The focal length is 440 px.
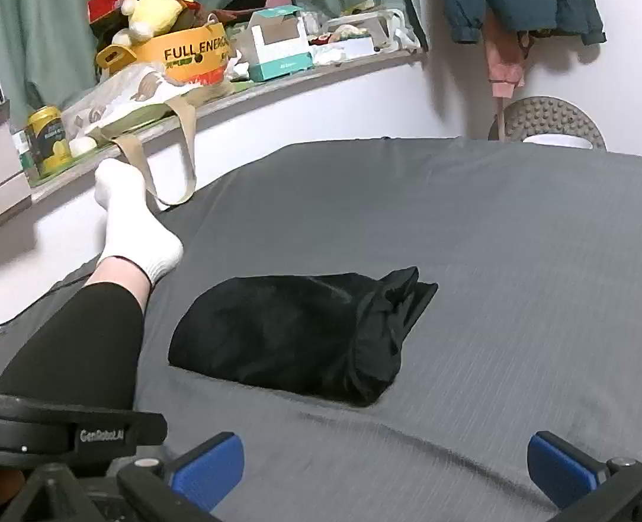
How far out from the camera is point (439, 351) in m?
0.293

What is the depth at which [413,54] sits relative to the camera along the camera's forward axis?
4.326 ft

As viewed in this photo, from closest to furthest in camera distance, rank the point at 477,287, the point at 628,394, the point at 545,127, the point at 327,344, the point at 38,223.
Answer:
the point at 628,394 → the point at 327,344 → the point at 477,287 → the point at 38,223 → the point at 545,127

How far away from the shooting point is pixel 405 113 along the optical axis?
1394 mm

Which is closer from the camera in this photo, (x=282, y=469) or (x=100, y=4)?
(x=282, y=469)

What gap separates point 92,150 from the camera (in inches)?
26.92

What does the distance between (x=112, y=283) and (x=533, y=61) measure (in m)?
1.699

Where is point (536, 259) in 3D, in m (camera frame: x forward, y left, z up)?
(0.363, -0.193, 0.006)

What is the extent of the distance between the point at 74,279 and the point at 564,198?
68.3 centimetres

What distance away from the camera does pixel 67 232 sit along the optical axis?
631mm

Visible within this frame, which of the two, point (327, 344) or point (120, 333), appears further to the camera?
point (120, 333)

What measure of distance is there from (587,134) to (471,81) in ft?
1.680

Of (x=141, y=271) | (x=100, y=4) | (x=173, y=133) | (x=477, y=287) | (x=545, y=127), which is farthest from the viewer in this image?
(x=545, y=127)

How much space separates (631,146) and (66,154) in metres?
1.814

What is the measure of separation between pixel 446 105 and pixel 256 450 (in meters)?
1.635

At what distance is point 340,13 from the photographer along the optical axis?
1379mm

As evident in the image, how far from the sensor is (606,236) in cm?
37.2

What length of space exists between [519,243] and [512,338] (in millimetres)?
143

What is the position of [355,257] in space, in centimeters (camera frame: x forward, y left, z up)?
(44.0, -3.4, 0.4)

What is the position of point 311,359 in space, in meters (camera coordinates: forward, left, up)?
(0.294, 0.007, -0.067)

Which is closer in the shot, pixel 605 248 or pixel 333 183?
pixel 605 248

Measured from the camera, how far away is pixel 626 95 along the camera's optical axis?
1305 millimetres

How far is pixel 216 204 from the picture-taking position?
71.7 cm
